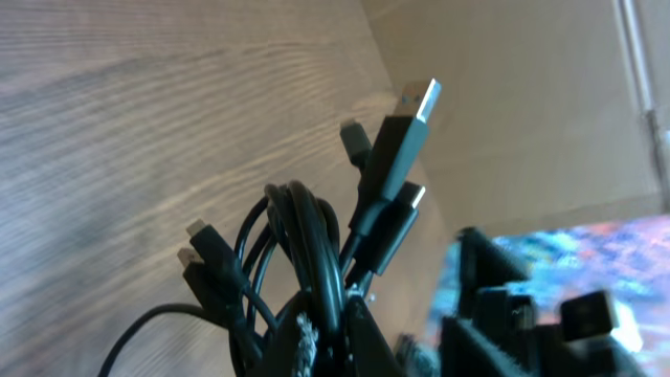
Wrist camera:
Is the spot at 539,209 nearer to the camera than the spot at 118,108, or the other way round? spot at 118,108
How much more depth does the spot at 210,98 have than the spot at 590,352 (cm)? 10.5
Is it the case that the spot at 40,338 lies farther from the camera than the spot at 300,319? Yes.
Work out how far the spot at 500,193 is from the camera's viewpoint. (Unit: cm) 79.9
